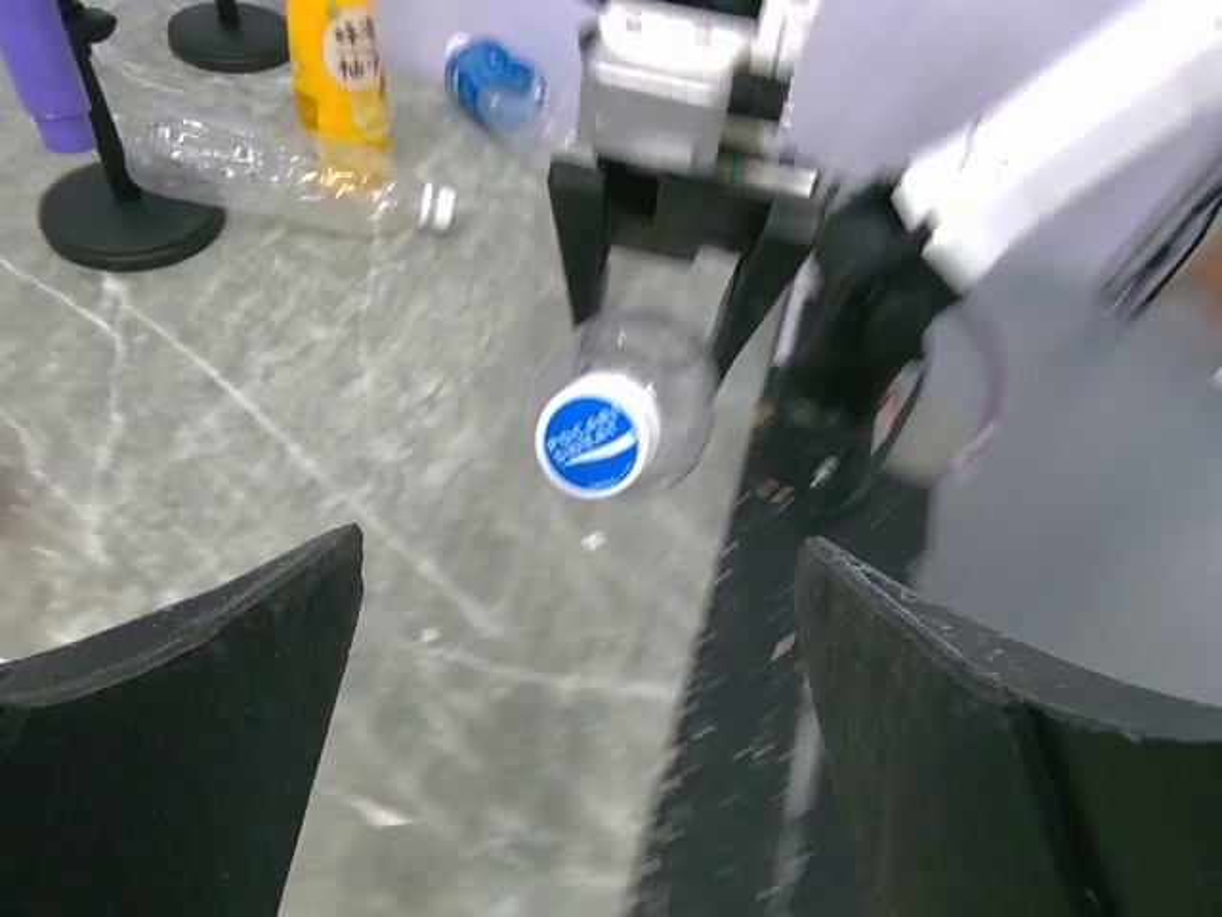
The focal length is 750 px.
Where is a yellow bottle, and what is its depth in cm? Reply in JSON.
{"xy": [333, 33], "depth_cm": 49.1}
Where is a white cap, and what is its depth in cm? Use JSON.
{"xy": [604, 411], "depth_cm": 18.5}
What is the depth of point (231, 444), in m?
0.434
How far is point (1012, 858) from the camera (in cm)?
7.0
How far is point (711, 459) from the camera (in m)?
0.488
